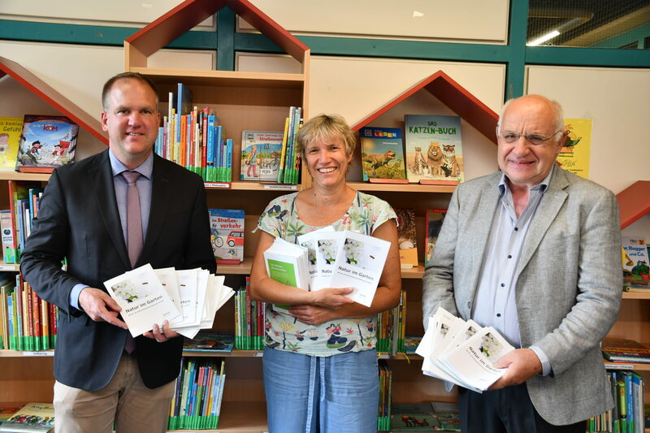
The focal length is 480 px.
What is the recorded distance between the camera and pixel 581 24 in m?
3.29

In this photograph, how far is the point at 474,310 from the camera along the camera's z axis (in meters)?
1.93

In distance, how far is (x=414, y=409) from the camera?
314cm

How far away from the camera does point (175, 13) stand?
263cm

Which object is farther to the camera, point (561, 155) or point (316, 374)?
point (561, 155)

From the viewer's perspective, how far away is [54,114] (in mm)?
2986

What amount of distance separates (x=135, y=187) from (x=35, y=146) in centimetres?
124

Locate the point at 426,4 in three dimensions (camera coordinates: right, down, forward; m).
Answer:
(0.67, -1.41, 3.18)

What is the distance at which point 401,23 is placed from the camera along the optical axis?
317 centimetres

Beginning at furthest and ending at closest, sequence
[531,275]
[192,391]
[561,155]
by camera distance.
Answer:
[561,155] > [192,391] > [531,275]

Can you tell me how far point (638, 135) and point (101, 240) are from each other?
3.40 m

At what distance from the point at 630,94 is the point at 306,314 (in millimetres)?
2798

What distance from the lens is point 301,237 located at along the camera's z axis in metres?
2.04

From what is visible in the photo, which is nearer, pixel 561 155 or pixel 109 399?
pixel 109 399

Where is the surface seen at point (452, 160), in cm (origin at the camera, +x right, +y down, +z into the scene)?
(80, -35, 301)

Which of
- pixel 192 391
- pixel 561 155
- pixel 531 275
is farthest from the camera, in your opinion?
pixel 561 155

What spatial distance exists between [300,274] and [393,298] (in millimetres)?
456

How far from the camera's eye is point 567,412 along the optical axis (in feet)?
5.84

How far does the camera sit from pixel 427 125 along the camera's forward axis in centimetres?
309

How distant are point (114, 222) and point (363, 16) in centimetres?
215

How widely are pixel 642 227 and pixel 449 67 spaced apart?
1725 mm

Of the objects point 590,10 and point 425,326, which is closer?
point 425,326

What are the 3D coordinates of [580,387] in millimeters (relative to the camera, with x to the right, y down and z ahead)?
(963, 643, 1805)
